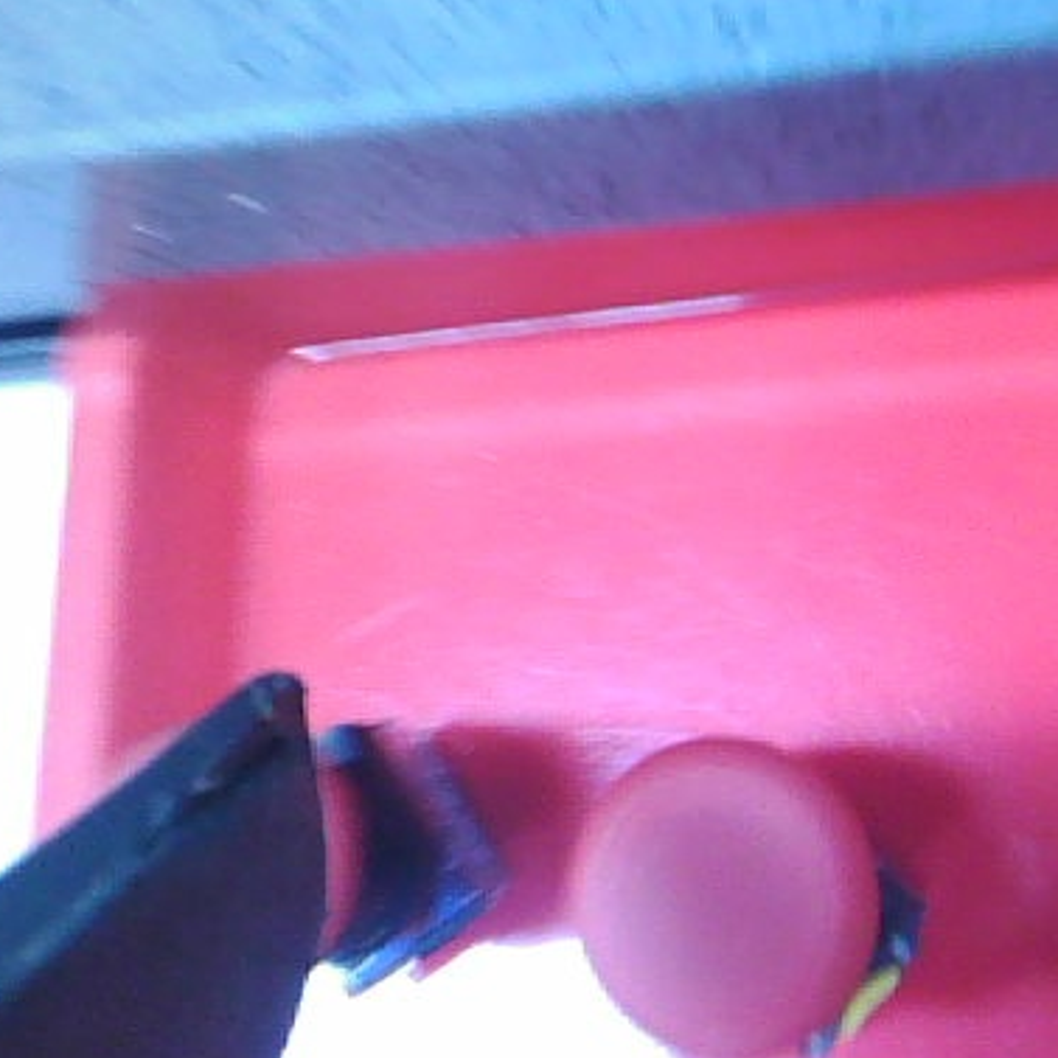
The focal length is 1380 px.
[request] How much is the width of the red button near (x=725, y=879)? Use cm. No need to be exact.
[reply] Something like 4 cm.
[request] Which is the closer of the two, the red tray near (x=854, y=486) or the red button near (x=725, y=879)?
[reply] The red button sits closer.
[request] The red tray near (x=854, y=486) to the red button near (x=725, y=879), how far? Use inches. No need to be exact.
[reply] About 4 in, straight-line.
